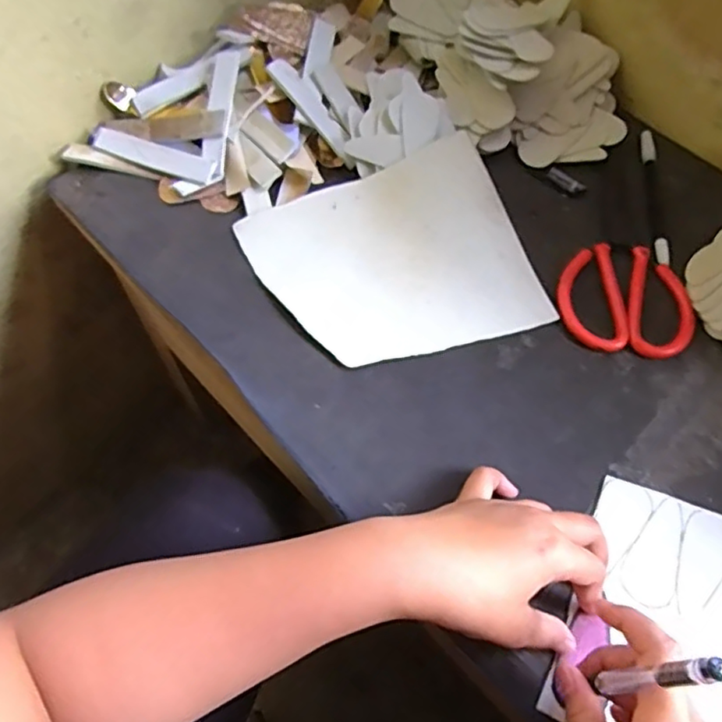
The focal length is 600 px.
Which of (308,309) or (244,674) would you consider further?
(308,309)

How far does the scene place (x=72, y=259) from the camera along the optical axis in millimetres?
578

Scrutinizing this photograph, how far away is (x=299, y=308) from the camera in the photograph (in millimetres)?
423

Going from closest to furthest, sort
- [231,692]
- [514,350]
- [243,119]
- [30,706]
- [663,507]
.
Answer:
1. [30,706]
2. [231,692]
3. [663,507]
4. [514,350]
5. [243,119]

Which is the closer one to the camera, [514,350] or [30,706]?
[30,706]

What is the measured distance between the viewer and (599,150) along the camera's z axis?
0.512 meters

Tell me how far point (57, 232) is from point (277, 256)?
239 mm

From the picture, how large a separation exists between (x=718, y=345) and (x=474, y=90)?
27.6 cm

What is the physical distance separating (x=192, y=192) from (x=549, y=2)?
0.341 metres

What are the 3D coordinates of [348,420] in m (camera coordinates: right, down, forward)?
(-0.008, 0.039, 0.387)

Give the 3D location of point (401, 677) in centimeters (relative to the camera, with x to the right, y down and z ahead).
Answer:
(5.1, 39.9, 75.3)

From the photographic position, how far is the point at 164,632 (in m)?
0.285

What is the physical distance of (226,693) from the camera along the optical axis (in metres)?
0.306

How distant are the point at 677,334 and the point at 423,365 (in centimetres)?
19.3

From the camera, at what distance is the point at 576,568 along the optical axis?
0.316m

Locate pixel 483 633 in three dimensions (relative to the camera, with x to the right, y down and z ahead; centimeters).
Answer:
(6.0, 13.4, 29.5)

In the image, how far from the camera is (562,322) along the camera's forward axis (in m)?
0.444

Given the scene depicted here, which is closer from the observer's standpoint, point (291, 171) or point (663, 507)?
point (663, 507)

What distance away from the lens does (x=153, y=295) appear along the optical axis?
418 millimetres

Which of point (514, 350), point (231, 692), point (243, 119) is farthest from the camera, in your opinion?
point (243, 119)

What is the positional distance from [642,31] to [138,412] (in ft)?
2.342

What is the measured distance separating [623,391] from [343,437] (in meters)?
0.204

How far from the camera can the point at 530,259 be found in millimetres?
464
